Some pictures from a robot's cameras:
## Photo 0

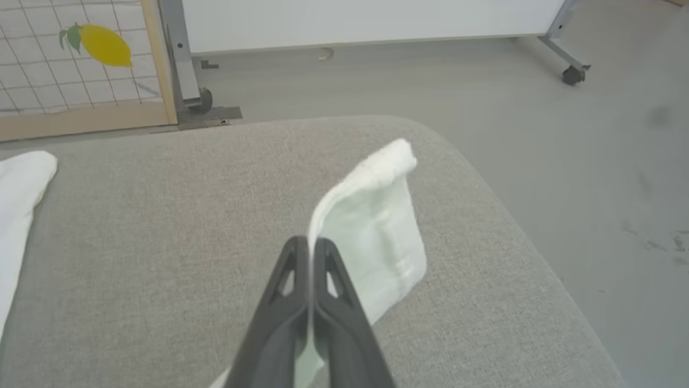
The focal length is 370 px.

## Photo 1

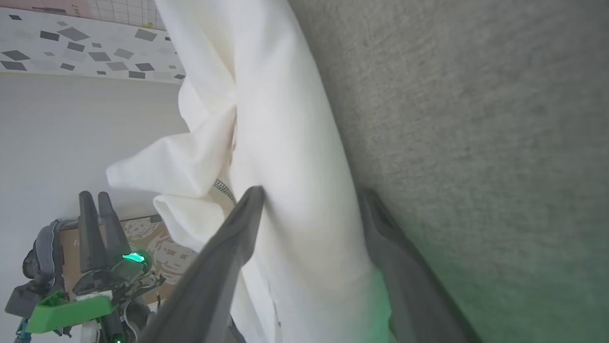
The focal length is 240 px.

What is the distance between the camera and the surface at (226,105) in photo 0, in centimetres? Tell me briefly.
The surface at (226,105) in photo 0 sits about 94.4 cm away.

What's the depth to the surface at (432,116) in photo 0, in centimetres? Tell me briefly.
It's about 105.5 cm away.

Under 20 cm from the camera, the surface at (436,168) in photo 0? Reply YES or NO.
NO

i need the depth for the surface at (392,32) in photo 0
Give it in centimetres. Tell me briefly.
The depth is 107.9 cm.

